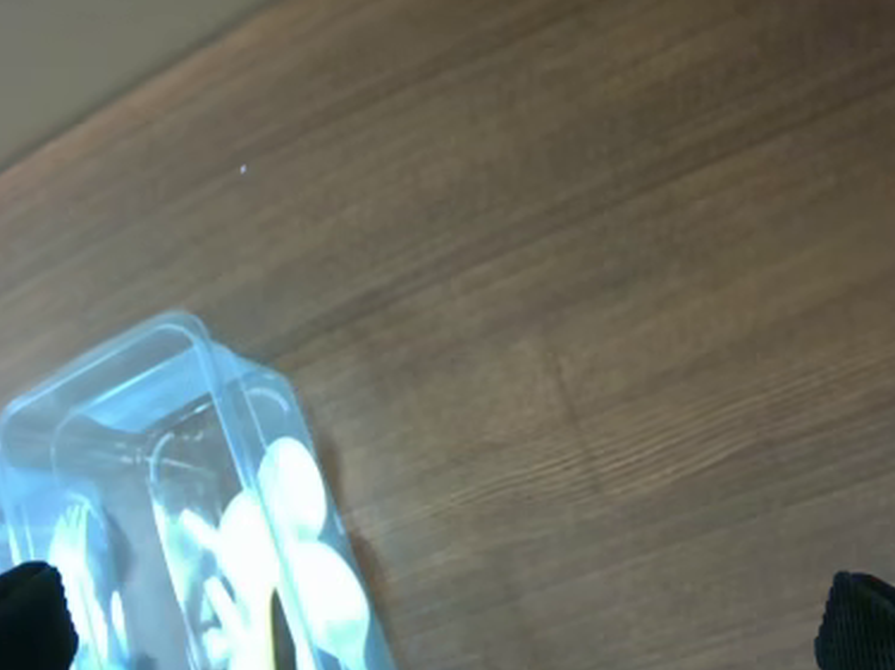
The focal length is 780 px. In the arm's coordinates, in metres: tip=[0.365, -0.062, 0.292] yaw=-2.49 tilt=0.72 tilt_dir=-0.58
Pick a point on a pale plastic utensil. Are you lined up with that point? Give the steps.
Pale plastic utensil: at (332, 594)
Where the gripper would land, going straight down: (618, 537)
Gap right in the picture ≈ -0.150 m
Gap up in the picture ≈ -0.032 m
Picture right, in the arm's axes = (cos(yaw), sin(yaw)) = (cos(-2.49), sin(-2.49)) = (-0.795, -0.606)
Picture up, in the arm's axes = (-sin(yaw), cos(yaw)) = (0.606, -0.795)
Move = gap right × picture right + gap up × picture up = -0.150 × (-0.795, -0.606) + (-0.032) × (0.606, -0.795) = (0.100, 0.116) m
Target = tip + move = (0.365, -0.062) + (0.100, 0.116) = (0.465, 0.054) m
Length of the move = √(0.100² + 0.116²) = 0.153 m
Lined up (within 0.02 m)? 0.153 ≥ 0.02, so no
